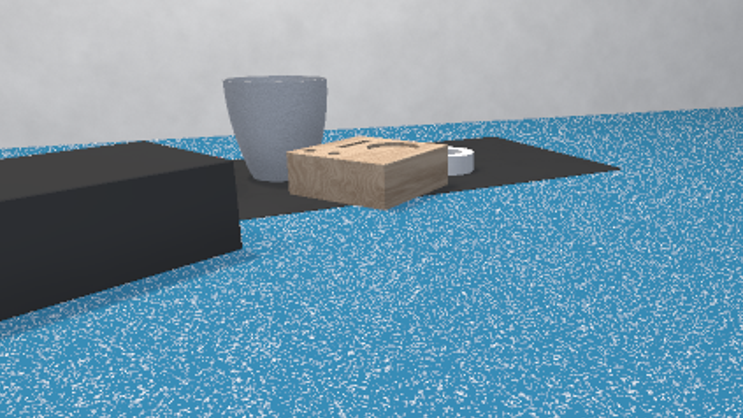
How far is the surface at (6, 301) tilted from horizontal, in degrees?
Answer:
Around 90 degrees
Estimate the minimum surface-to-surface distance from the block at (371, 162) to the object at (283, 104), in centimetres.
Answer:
Around 1.8 cm
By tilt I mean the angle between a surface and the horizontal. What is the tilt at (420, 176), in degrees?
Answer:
Around 90 degrees
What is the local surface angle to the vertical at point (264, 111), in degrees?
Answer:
Around 6 degrees
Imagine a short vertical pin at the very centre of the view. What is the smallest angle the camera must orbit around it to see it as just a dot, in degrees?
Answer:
Around 74 degrees
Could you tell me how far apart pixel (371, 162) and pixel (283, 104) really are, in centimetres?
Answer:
Around 12.0 cm
